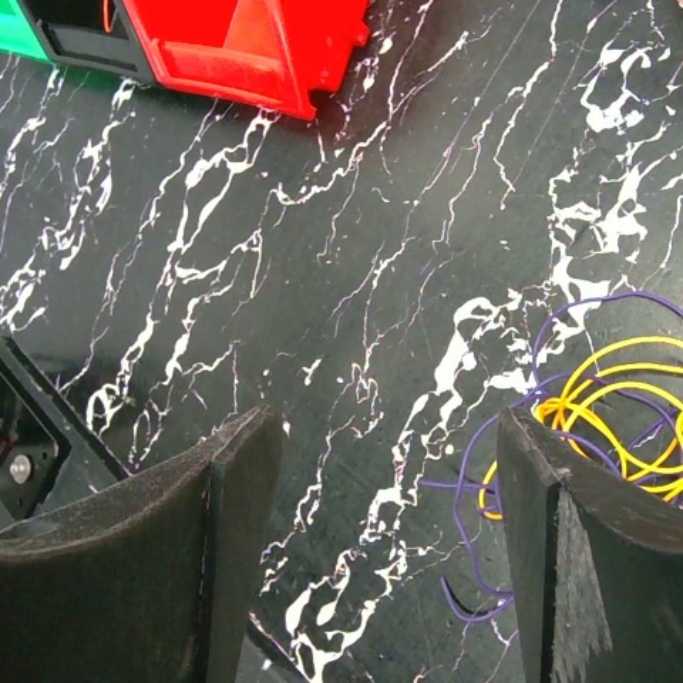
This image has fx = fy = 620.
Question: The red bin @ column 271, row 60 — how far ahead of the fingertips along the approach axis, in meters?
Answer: approx. 0.234 m

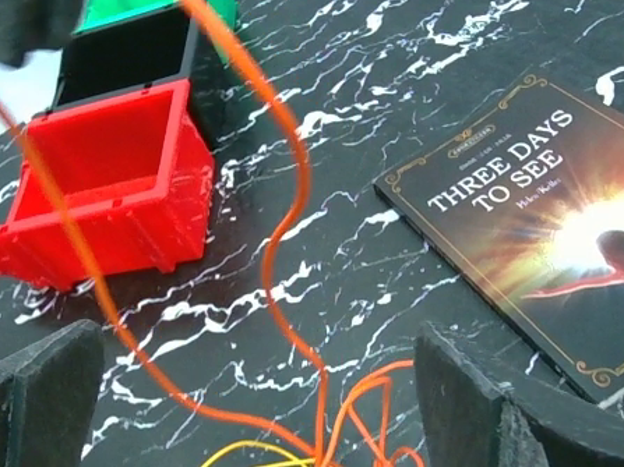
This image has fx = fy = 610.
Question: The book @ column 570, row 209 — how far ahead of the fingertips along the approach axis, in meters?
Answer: approx. 0.176 m

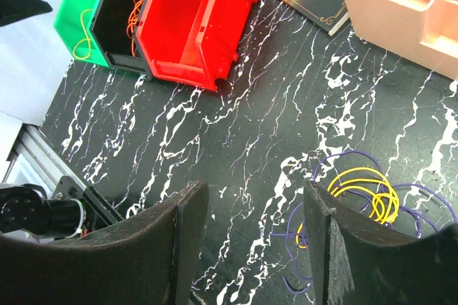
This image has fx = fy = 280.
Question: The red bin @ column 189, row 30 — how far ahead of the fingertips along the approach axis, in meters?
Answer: approx. 0.348 m

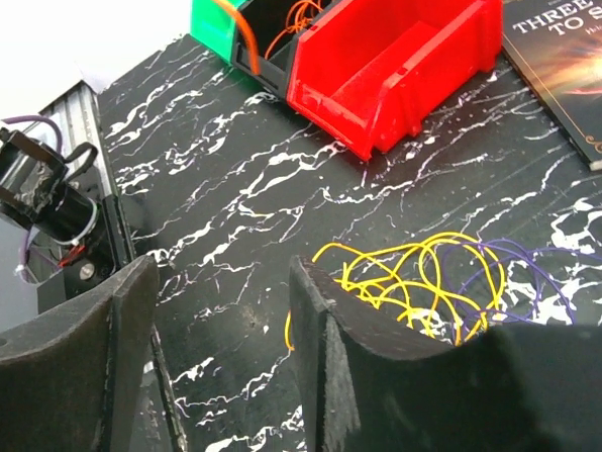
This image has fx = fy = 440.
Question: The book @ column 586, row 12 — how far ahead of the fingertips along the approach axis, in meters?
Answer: approx. 0.286 m

